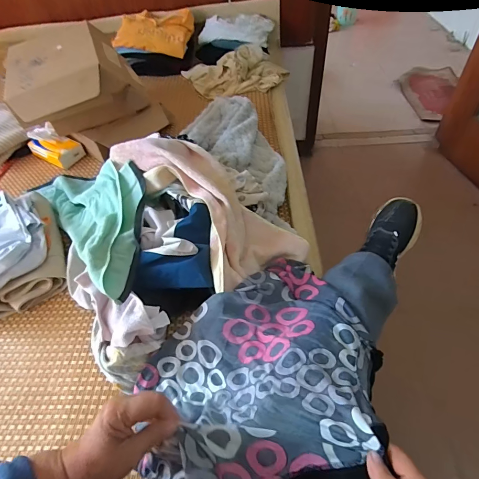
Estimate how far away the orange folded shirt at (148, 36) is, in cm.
144.5
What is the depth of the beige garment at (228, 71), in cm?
136.3
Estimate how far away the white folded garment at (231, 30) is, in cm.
146.0
